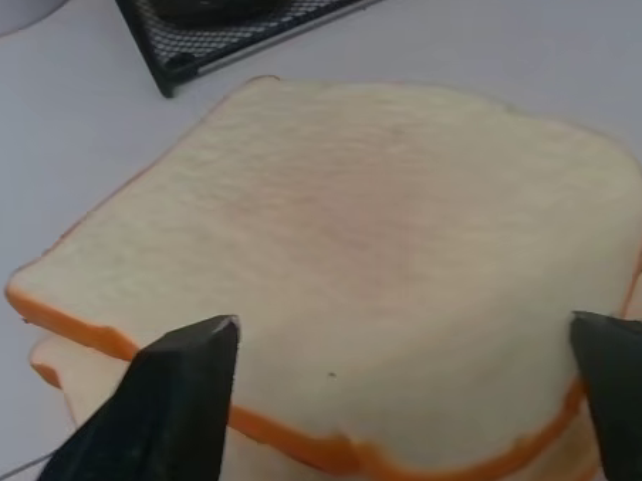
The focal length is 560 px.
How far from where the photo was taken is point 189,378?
0.08 metres

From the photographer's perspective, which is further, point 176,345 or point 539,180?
point 539,180

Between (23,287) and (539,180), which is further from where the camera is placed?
(23,287)

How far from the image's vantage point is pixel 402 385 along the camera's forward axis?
0.10 meters

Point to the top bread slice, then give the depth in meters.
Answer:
(374, 239), 0.132 meters

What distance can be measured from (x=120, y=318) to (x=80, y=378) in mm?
22

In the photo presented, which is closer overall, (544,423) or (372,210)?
(544,423)

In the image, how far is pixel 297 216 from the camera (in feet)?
0.48

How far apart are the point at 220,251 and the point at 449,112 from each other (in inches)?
2.85

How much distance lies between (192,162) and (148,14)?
0.15 m

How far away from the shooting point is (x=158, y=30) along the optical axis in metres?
0.29

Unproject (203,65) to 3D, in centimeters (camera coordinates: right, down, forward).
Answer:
(-5.3, -7.9, 26.6)

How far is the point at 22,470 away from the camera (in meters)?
0.15

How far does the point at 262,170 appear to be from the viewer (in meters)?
0.17

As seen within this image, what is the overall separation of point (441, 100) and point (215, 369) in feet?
0.35

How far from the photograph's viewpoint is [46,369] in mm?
155

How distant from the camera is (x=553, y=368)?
97mm

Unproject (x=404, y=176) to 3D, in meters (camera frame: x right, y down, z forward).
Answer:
(0.021, -0.016, 0.144)
